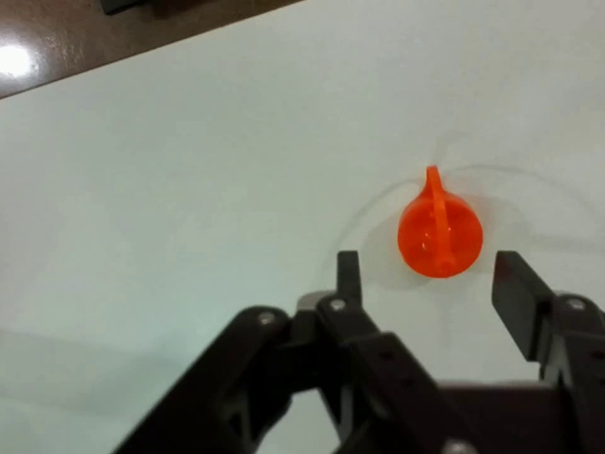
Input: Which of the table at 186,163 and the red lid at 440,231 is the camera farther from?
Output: My answer is the table.
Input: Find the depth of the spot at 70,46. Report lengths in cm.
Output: It's 103.0 cm away.
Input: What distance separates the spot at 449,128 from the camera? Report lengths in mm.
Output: About 219 mm from the camera.
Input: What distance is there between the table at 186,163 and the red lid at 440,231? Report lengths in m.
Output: The distance is about 0.136 m.
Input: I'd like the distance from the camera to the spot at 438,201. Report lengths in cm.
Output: Close to 20.7 cm.
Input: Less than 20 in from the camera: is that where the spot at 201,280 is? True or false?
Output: true
